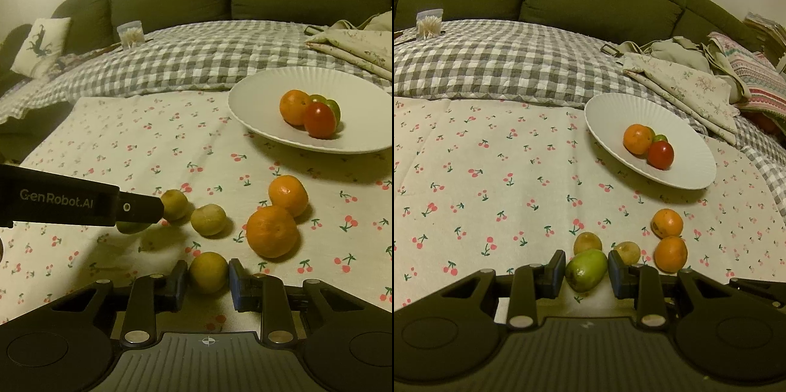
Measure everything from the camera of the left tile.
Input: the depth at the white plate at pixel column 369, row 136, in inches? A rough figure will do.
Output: Roughly 8 inches from the viewpoint.
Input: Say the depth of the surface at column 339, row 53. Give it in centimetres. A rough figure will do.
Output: Maybe 29 centimetres.
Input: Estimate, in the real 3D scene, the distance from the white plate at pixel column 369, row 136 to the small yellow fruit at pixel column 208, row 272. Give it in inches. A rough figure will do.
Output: Close to 9 inches.
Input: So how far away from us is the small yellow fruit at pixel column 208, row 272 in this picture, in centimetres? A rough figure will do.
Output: Looks like 13 centimetres.
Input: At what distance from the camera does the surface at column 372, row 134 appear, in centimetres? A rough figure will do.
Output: I'd say 21 centimetres.
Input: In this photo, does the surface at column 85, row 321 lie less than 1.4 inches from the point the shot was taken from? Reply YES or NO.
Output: NO.
